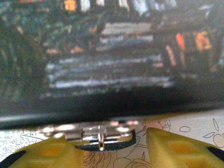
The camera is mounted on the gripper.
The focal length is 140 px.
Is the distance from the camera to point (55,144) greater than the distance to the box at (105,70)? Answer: yes
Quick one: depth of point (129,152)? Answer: around 9.9 centimeters
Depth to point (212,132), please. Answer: around 10.3 centimeters
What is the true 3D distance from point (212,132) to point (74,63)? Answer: around 11.5 centimeters
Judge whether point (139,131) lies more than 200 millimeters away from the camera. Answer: no
